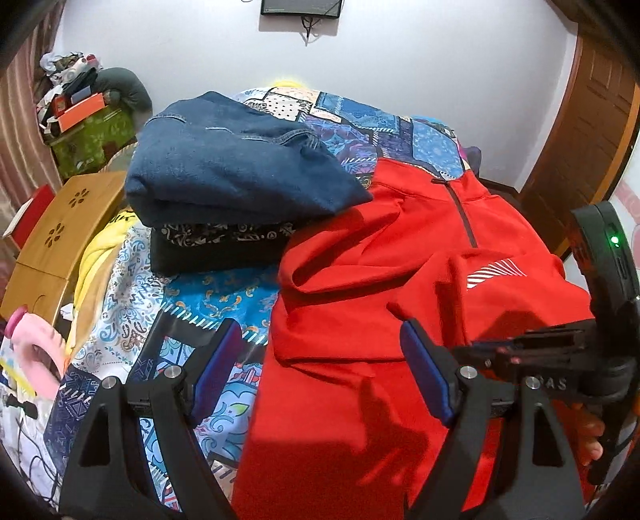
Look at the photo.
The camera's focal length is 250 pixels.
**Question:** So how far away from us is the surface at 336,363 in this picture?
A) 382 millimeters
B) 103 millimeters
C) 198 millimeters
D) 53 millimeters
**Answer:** C) 198 millimeters

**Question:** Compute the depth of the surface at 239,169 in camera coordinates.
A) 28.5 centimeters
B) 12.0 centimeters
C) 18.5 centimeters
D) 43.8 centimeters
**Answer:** C) 18.5 centimeters

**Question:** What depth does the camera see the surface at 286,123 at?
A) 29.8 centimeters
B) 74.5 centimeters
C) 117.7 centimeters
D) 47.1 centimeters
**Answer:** A) 29.8 centimeters

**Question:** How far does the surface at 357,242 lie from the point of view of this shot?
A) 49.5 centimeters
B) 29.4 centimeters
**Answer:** B) 29.4 centimeters

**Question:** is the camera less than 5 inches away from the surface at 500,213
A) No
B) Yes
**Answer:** A) No

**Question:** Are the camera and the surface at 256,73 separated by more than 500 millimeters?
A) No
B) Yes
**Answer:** B) Yes

